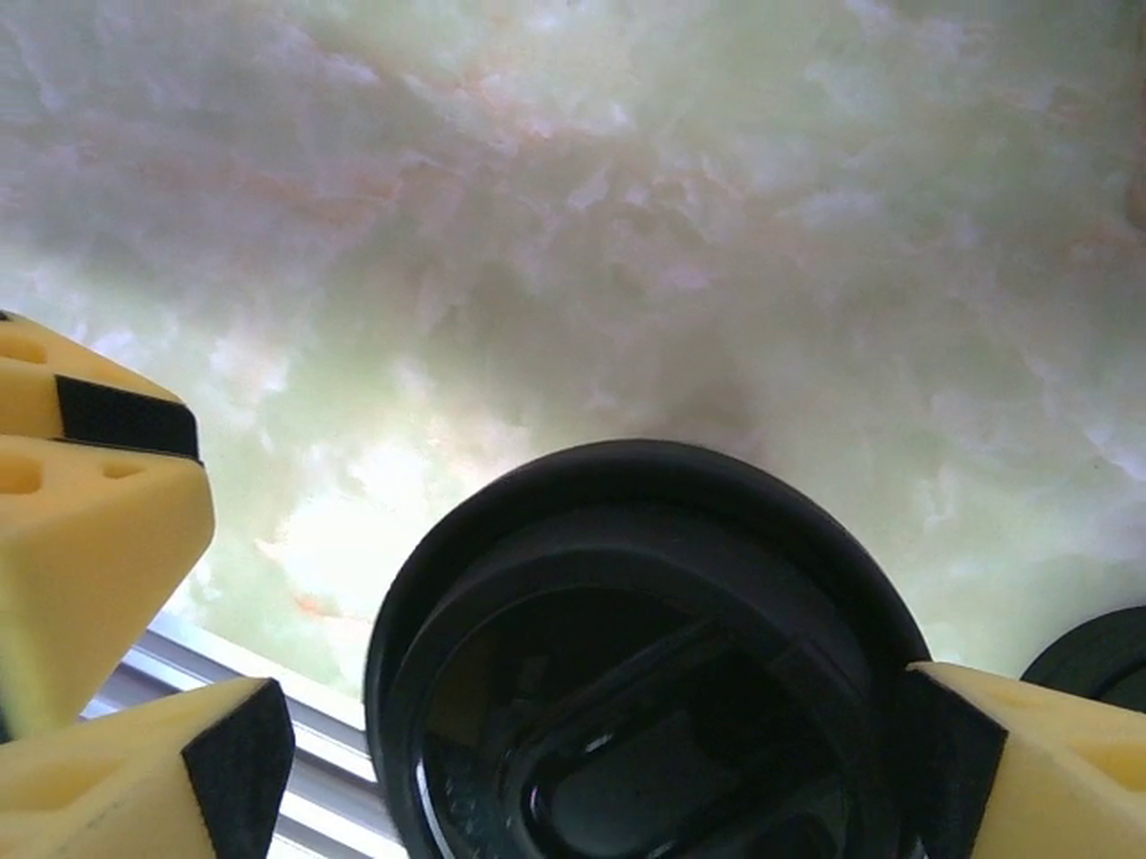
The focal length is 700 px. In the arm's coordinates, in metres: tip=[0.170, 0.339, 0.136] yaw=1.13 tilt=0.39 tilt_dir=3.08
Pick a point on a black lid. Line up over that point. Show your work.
Black lid: at (645, 716)
Spot straight below the gripper: (596, 686)
Gap right in the image ≈ 0.008 m
Gap up in the image ≈ -0.004 m
Image right, in the arm's axes = (cos(yaw), sin(yaw)) = (cos(1.13), sin(1.13)) = (0.427, 0.904)
Image up, in the arm's axes = (-sin(yaw), cos(yaw)) = (-0.904, 0.427)
Move = gap right · image right + gap up · image up = 0.008 · (0.427, 0.904) + (-0.004) · (-0.904, 0.427) = (0.007, 0.006) m
New position = tip + move = (0.170, 0.339) + (0.007, 0.006) = (0.177, 0.345) m
Distance to move = √(0.007² + 0.006²) = 0.009 m
Lined up before moving (within 0.02 m)? 0.009 < 0.02, so yes
